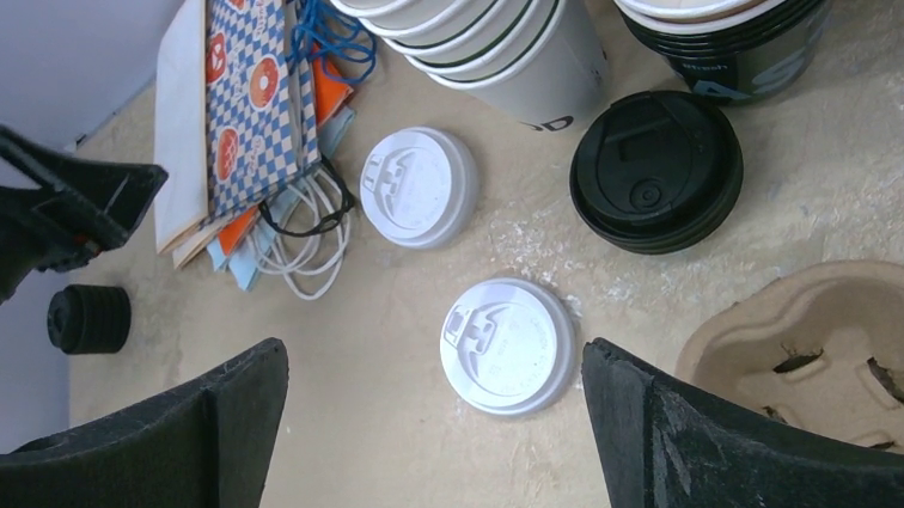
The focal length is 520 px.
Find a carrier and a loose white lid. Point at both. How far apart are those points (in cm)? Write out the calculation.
Carrier: at (822, 347), depth ≈ 23.1 cm
Loose white lid: at (507, 344), depth ≈ 33.0 cm
Offset in the image plane ≈ 12.9 cm
Depth offset = 33.0 - 23.1 = 9.9 cm
Straight-line distance = √(offset in the image plane² + depth offset²) = √(12.9² + 9.9²) = 16.3 cm
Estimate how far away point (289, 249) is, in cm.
48.9
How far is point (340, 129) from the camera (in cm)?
45.7
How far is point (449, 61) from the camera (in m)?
0.241
